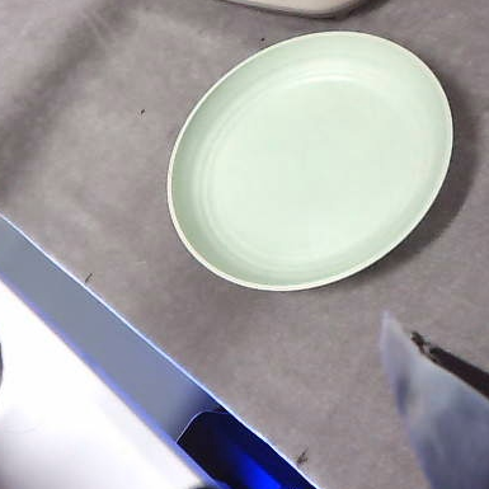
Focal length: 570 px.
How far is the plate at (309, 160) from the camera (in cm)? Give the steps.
True size: about 19.5 cm
Edges: (205, 264), (415, 55)
Size in the image = sqrt((415 - 205)^2 + (264 - 55)^2) = 296 px
Depth = focal length * true size / size in the image = 570 * 19.5 / 296 = 37.6 cm
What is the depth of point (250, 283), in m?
0.367
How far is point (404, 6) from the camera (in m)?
0.424
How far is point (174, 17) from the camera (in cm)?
53.9
